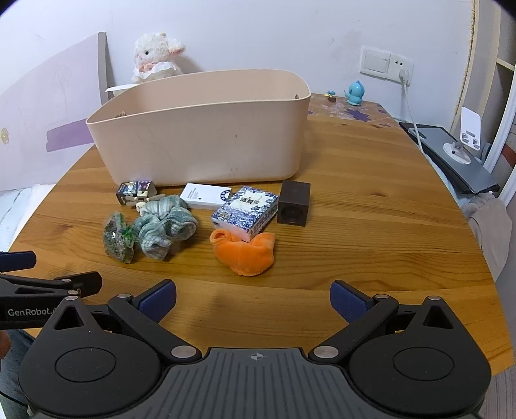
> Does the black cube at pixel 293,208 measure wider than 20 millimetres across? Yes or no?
yes
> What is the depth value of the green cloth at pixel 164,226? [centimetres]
20.5
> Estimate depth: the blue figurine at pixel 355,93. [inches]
20.6
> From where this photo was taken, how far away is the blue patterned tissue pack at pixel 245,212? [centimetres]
23.9
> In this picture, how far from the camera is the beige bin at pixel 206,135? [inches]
9.4
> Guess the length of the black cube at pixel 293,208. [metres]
0.048
